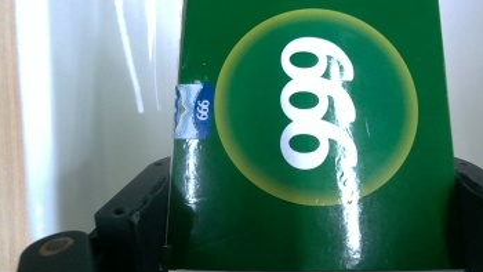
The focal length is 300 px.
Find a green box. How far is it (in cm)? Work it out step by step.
Position in the image: (313, 176)
Endpoints: (175, 129), (449, 129)
Size in pixels = 449 - 175 = 274 px
Real size ≈ 7.6 cm
Depth = focal length · real size / size in pixels = 300 · 7.6 / 274 = 8.3 cm
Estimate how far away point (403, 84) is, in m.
0.09
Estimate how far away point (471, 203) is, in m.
0.08
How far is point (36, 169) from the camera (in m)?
0.20
